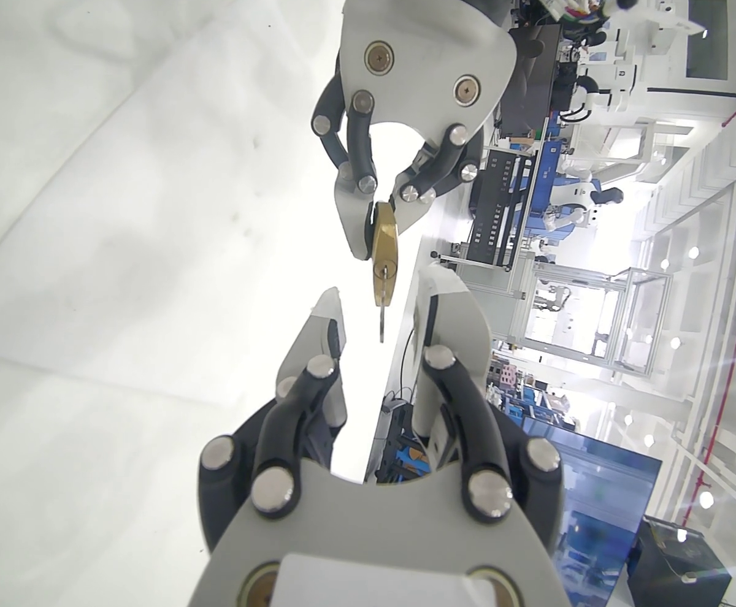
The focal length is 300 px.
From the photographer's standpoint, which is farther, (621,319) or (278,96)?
(621,319)

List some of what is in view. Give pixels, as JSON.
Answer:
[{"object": "key", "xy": [384, 292]}, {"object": "keyhole", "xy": [384, 268]}]

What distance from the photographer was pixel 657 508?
4.391 m

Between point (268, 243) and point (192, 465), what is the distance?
21.2 centimetres

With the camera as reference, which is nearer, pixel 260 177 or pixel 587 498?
pixel 260 177

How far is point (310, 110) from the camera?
272mm

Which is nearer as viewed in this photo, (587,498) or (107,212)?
(107,212)

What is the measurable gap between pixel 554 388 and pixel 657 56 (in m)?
6.490

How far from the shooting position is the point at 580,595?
1.711 meters

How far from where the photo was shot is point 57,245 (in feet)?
0.490

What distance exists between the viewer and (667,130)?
500.6 cm

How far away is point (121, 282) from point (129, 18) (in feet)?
0.512

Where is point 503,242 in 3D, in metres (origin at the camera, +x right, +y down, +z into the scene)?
(1.285, -0.572, 2.708)

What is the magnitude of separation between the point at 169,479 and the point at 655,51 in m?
8.169

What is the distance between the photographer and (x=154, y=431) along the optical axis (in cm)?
22.4

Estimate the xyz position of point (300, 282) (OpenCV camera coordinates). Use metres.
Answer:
(-0.072, -0.022, 0.321)

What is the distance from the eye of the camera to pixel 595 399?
5517 millimetres

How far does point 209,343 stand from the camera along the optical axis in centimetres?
24.6
